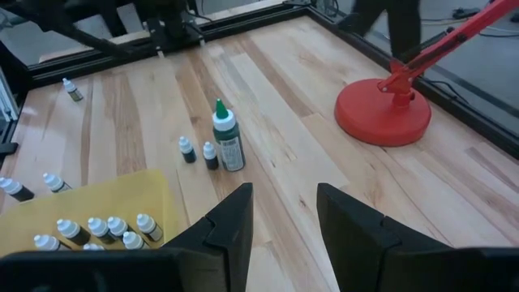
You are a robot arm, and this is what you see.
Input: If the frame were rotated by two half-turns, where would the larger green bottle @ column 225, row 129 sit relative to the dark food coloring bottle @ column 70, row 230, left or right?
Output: Right.
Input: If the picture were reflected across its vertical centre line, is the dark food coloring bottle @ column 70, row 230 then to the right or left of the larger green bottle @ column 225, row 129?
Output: Right.
